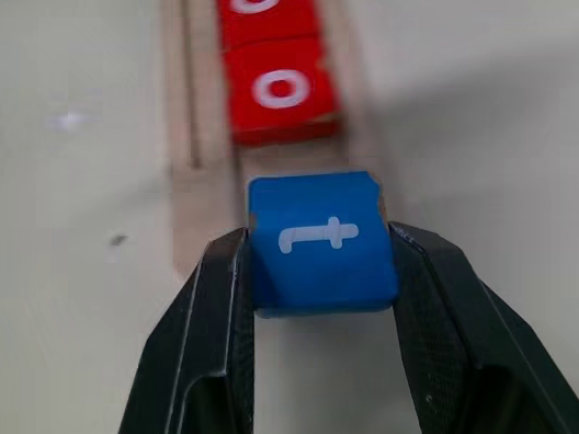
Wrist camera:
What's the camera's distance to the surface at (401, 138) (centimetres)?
~12.2 centimetres.
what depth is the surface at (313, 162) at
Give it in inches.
~4.8 inches.
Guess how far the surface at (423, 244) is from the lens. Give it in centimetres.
~8.0 centimetres.
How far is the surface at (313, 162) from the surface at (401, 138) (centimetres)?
~2.6 centimetres.
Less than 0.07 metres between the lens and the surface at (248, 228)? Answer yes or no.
No.
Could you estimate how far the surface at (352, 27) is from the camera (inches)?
~5.3 inches.
